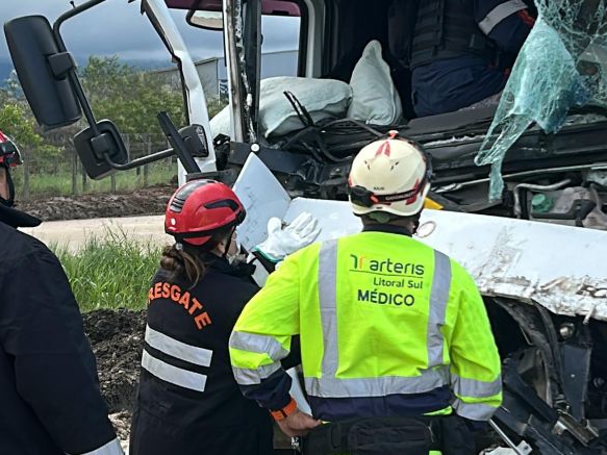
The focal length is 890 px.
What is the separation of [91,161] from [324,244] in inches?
66.6

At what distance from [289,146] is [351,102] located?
0.46m

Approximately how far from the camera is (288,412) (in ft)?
8.69

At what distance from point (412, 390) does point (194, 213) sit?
1.04m

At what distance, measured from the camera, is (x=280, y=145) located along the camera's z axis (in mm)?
3956

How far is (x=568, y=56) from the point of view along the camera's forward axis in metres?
3.03

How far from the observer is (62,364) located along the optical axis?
2610 millimetres

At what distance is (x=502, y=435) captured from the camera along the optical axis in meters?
2.82

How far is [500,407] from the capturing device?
284 centimetres

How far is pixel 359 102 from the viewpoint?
4.19 metres

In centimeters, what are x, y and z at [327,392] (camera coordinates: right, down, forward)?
(6, 45, 240)

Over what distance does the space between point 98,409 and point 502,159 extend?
1.63 m

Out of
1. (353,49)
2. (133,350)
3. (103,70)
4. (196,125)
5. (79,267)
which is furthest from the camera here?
(103,70)

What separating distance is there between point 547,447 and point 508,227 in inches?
29.3

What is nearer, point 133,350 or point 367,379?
point 367,379

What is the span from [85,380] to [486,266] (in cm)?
136

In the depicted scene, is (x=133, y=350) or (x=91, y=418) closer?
(x=91, y=418)

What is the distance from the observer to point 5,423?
2640 millimetres

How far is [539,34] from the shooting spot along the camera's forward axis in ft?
9.95

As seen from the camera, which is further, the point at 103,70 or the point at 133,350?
the point at 103,70

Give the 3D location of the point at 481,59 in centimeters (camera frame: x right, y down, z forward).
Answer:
(78, -73, 390)

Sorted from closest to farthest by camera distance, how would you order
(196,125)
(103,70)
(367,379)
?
(367,379) < (196,125) < (103,70)

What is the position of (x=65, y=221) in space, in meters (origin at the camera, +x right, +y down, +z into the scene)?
(-5.59, -0.15, 20.80)
